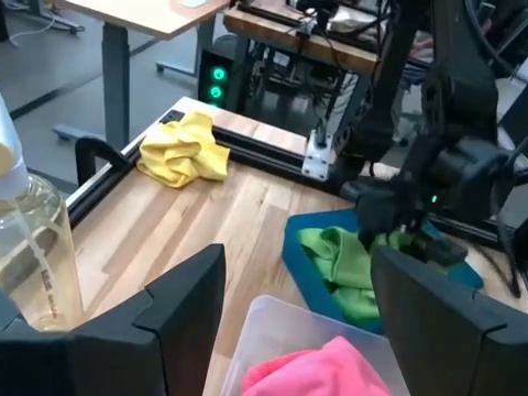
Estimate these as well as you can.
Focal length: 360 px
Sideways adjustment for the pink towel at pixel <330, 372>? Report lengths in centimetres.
Right: 5 cm
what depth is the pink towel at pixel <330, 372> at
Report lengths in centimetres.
34 cm
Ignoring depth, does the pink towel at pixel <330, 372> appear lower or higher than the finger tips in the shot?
Lower
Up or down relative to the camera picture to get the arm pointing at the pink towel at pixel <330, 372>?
Down
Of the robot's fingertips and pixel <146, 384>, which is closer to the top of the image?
The robot's fingertips
